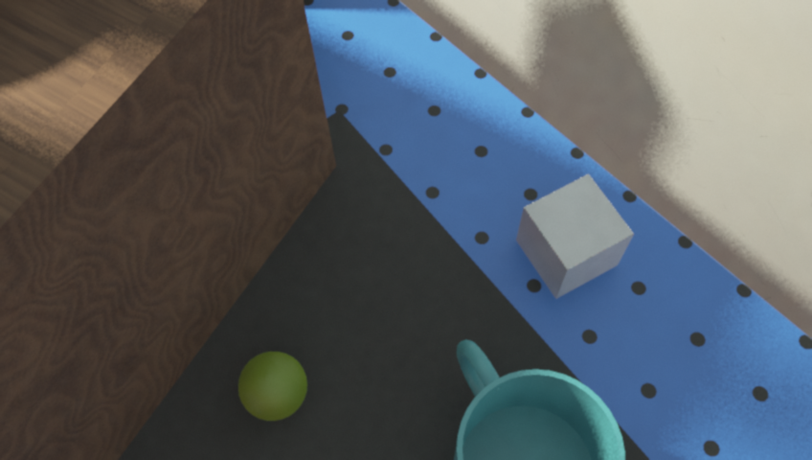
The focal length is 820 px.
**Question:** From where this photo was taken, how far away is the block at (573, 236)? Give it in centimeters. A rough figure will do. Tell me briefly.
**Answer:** It's 52 cm away.

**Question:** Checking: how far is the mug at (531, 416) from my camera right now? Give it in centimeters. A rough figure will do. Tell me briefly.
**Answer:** The camera is 52 cm from the mug at (531, 416).

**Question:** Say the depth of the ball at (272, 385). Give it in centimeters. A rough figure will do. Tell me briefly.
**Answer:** The depth is 49 cm.

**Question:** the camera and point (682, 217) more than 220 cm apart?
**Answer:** no

